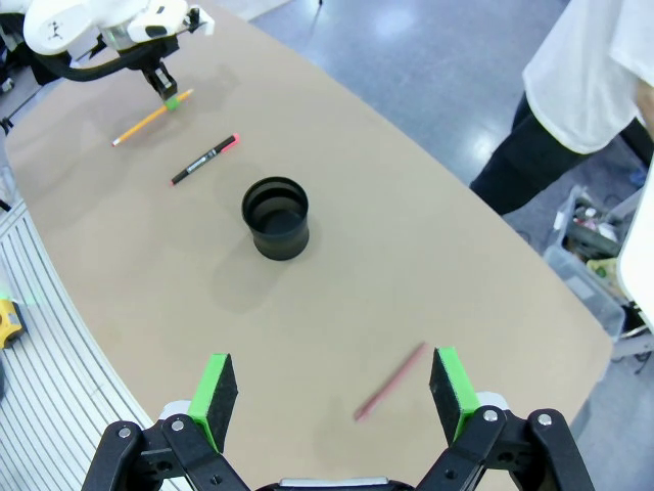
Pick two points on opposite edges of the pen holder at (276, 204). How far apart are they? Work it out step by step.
True size: about 11.5 cm
Opposite edges: (274, 177), (277, 260)
Size in the image = sqrt((277 - 274)^2 + (260 - 177)^2) = 83 px
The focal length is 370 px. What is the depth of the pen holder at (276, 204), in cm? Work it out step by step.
Distance = focal length * true size / size in the image = 370 * 11.5 / 83 = 51.3 cm
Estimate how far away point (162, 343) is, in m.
0.485
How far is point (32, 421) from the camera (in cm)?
54.1
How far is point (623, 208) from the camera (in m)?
1.366
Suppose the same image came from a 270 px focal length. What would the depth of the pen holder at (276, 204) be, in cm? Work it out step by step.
Distance = focal length * true size / size in the image = 270 * 11.5 / 83 = 37.4 cm
